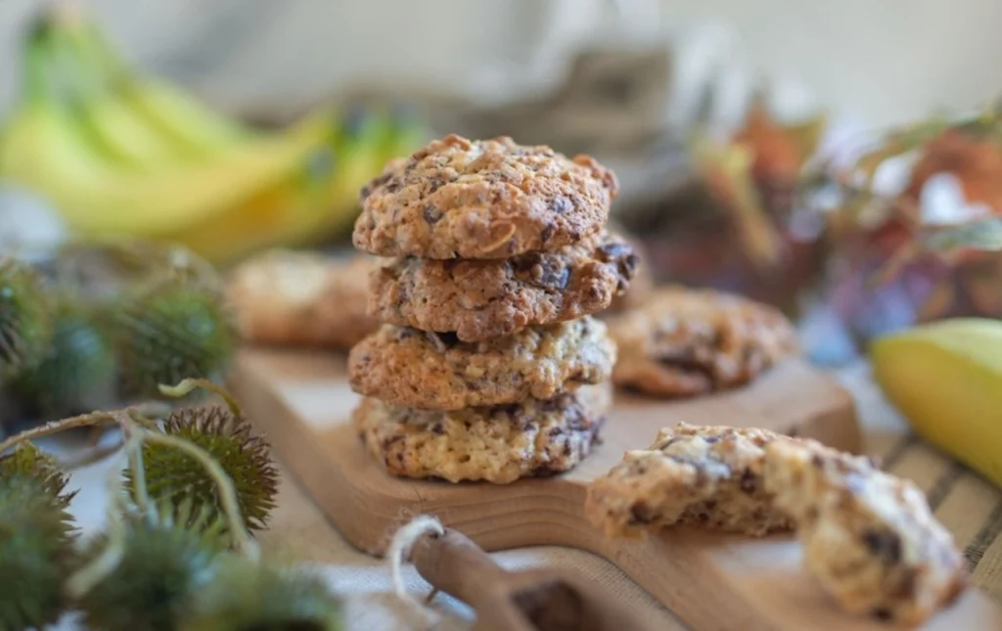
How far is pixel 991,361 from where the picture was taken? A rough figure will do.
Answer: 0.43 m
From the viewpoint of this shot, is the white twine under 0.2 m away? (yes/no)
Answer: no
In this image, is the spiky seed pod at 225,452 over 0.6 m away from the camera? (yes/no)
Answer: no
Camera-wise, pixel 884,365 or the cookie at 503,290, which is closer?
Answer: the cookie at 503,290
Distance of the broken cookie half at 690,485 from camera < 0.15 m? (yes/no)
Answer: no
